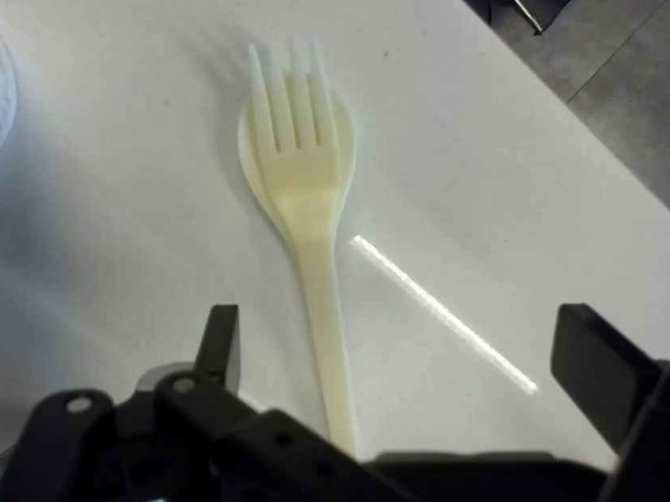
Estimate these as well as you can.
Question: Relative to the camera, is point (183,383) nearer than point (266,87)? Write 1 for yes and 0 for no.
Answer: 1

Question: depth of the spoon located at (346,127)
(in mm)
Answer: 187 millimetres.

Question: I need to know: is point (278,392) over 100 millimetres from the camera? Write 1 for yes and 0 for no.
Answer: 1

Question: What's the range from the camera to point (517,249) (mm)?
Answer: 207 millimetres.

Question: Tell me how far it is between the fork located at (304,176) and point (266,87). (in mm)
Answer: 30 millimetres.

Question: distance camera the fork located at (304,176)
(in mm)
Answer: 187 millimetres.

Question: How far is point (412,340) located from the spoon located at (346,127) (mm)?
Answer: 80 millimetres.

